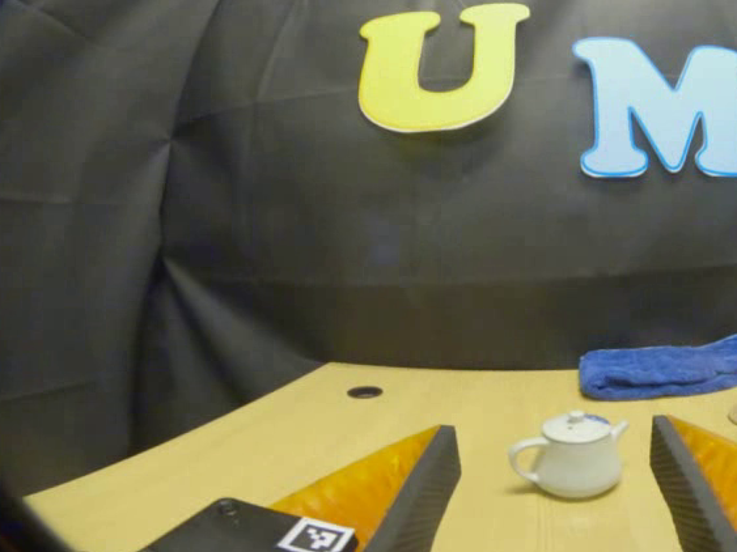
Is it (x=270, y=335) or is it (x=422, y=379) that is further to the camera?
(x=270, y=335)

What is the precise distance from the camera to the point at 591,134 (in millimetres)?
628

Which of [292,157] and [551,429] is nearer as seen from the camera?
[551,429]

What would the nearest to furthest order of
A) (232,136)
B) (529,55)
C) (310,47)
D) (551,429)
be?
(551,429), (529,55), (310,47), (232,136)

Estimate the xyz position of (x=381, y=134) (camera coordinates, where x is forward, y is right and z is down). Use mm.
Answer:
(776, 10, -306)

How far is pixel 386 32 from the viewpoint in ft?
2.523

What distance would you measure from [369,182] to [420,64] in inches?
11.42

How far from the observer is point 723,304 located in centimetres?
55.2

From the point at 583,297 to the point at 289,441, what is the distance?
1.785 ft

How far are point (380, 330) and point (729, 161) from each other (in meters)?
0.770

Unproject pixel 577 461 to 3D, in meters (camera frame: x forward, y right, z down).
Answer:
(0.295, 0.160, 0.186)

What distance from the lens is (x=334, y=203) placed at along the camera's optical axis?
2.681 ft

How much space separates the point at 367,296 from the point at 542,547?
2.008 ft

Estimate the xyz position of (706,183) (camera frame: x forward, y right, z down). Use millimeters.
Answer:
(547, 587, -191)

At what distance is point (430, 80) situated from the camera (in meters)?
0.741

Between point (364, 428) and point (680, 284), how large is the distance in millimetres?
595

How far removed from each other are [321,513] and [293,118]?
88.5 cm

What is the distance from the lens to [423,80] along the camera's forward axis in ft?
2.447

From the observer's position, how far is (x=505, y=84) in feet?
2.219

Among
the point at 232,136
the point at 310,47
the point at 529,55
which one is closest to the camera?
the point at 529,55

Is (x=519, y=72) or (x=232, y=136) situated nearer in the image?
(x=519, y=72)

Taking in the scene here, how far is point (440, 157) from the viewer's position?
2.417 ft

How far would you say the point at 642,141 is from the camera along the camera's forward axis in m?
0.592
